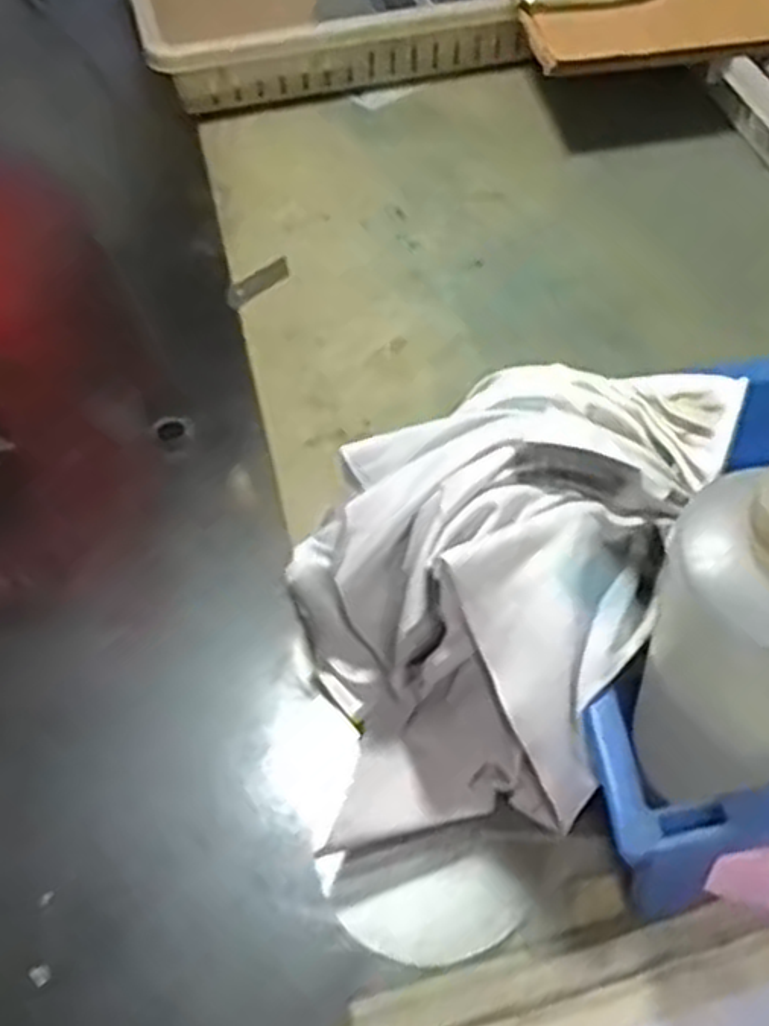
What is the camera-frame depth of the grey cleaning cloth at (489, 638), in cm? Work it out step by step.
Edge pixels: (562, 365), (370, 845)
Physical size across the view ≈ 22.2 cm
Size in pixels = √((562 - 370)² + (845 - 365)²) = 517 px
Focal length ≈ 1070 px
Depth = focal length × physical size / size in pixels = 1070 × 22.2 / 517 = 45.9 cm
